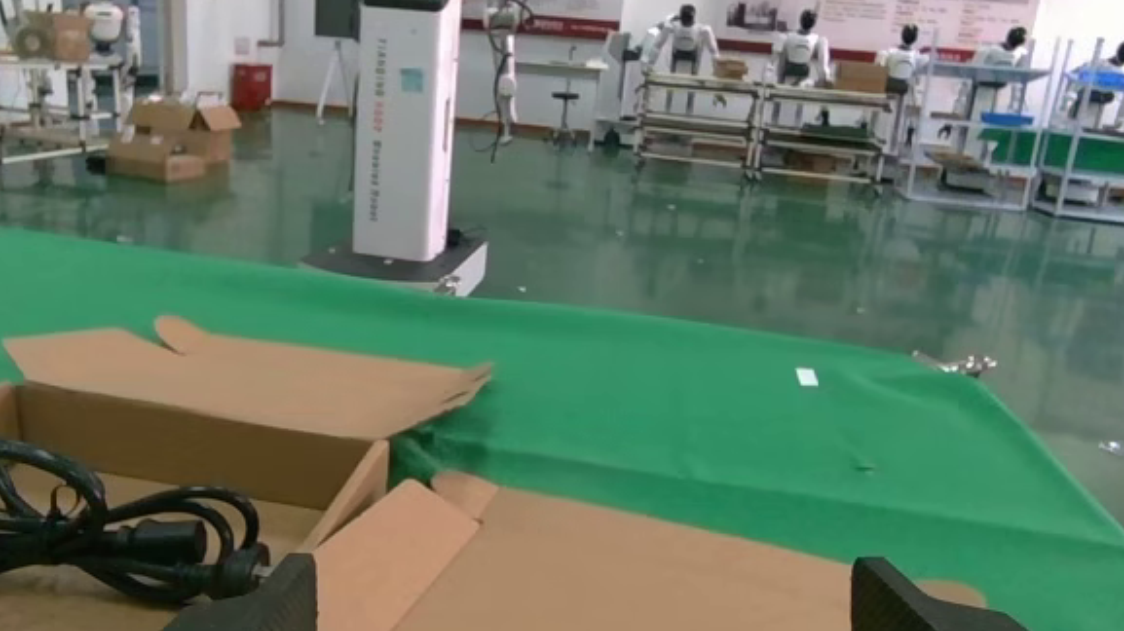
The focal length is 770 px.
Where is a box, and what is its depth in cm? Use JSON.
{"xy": [858, 76], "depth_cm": 592.2}
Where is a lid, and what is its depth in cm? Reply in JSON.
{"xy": [295, 388], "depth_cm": 56.9}
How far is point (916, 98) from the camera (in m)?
5.79
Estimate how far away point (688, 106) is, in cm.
621.5
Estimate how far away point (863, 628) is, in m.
0.14
